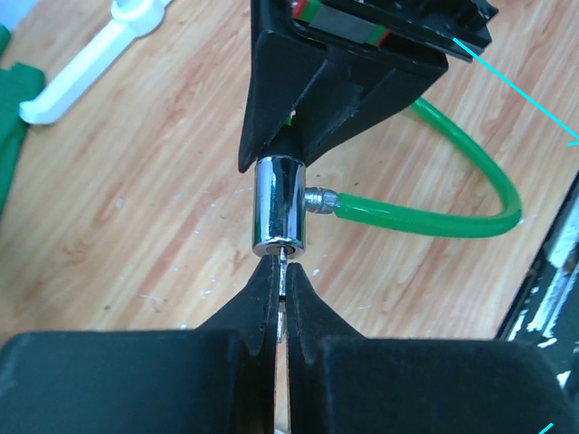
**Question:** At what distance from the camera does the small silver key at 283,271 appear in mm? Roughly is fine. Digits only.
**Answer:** 127

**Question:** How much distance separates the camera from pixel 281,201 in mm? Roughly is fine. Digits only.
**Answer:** 154

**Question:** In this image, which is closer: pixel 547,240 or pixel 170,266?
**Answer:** pixel 547,240

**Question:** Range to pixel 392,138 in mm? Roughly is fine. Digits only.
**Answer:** 353

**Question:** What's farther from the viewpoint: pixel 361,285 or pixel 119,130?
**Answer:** pixel 119,130

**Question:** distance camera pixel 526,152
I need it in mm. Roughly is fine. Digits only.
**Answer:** 320

